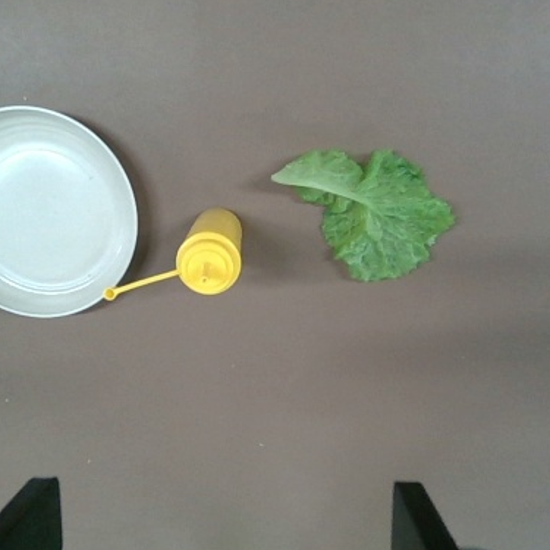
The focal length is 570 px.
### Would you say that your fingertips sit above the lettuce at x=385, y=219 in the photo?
No.

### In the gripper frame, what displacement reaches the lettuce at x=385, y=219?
Right 12.2 centimetres, up 8.1 centimetres and forward 37.5 centimetres.

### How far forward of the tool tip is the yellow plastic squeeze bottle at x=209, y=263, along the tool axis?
25.3 centimetres.

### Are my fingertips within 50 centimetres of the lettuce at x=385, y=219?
Yes.

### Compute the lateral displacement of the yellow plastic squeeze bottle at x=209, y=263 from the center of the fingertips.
Left 3.0 centimetres.

